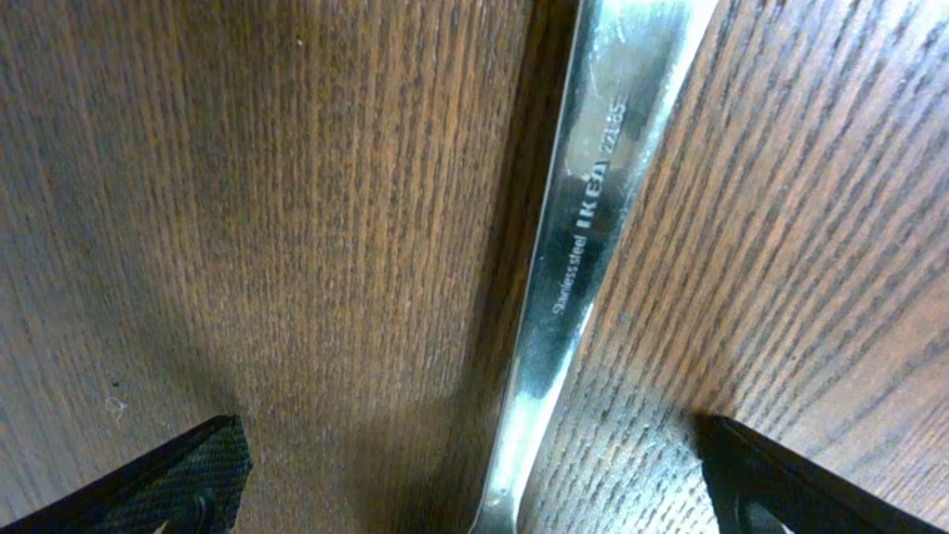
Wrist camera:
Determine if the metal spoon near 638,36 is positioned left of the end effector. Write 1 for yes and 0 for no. 0
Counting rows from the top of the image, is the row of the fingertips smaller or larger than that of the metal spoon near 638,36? larger
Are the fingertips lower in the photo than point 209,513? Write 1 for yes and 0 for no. 0
